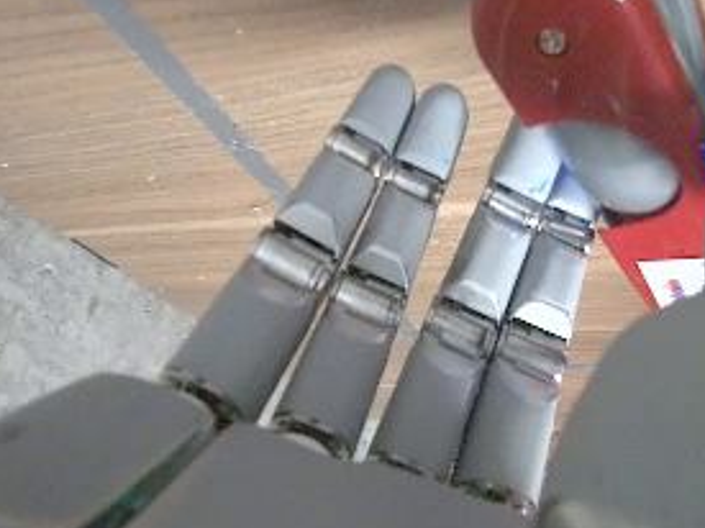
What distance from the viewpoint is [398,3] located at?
222mm

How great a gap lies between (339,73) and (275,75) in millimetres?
31

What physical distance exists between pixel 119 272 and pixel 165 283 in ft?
0.119

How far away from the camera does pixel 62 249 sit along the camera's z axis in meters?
0.489

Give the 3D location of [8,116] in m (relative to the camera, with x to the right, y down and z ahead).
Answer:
(-0.183, -0.071, 0.359)

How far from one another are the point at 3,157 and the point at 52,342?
0.138 m

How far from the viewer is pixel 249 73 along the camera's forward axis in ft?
0.909

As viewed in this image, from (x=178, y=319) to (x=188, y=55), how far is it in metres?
0.347

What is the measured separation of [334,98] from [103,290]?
0.324 m

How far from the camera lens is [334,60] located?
0.838 feet

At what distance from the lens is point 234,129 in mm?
315

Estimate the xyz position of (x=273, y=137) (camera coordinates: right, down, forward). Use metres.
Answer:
(-0.038, -0.059, 0.313)

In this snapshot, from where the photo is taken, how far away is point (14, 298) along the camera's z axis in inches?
17.94

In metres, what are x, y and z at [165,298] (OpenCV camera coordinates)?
(-0.169, 0.033, 0.568)

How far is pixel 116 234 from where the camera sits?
0.465m

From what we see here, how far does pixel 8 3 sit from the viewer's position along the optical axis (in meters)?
0.281

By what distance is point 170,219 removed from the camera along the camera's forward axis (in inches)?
16.59
